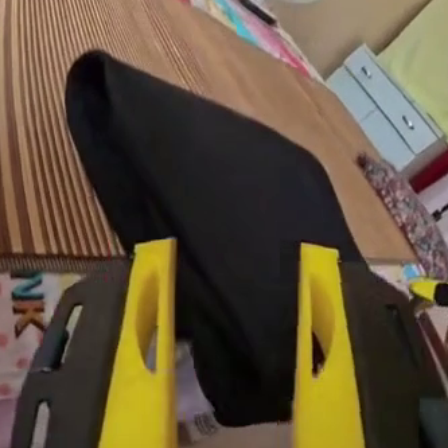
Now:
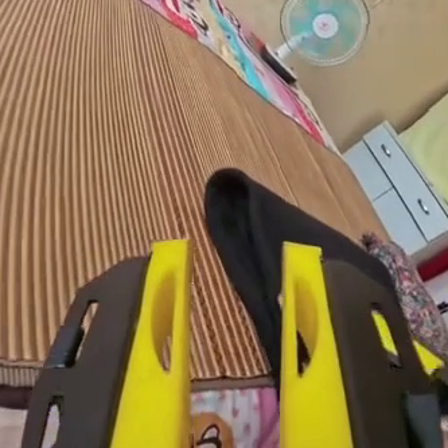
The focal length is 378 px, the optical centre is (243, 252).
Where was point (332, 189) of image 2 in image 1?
[324, 118]
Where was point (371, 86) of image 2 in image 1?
[346, 13]
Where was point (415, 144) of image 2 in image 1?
[394, 64]
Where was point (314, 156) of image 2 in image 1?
[304, 91]
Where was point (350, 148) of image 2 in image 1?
[332, 74]
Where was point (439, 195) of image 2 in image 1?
[422, 110]
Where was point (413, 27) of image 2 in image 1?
out of view
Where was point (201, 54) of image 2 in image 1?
[196, 16]
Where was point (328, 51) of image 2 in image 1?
out of view
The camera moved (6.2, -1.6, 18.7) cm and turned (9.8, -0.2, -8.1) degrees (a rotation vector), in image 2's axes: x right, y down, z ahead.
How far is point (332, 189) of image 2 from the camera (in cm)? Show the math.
In image 1: (324, 118)
Lens distortion: too large to triangulate
Estimated depth ≈ 117.1 cm
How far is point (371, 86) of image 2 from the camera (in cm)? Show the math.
In image 1: (346, 13)
Lens distortion: too large to triangulate
Estimated depth ≈ 239.7 cm
